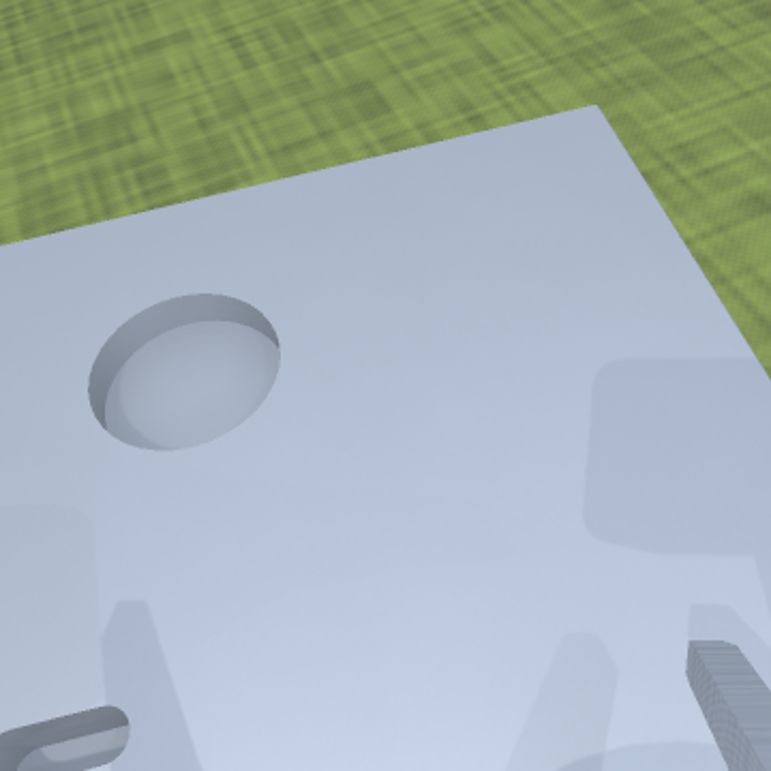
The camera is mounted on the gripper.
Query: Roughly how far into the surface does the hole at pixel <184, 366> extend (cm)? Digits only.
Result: 0.9
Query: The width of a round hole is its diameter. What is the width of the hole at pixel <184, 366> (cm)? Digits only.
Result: 3.9
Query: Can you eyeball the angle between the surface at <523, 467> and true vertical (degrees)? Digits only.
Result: 90
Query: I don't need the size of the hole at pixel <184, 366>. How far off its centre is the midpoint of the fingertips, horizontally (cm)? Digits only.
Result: 7.5
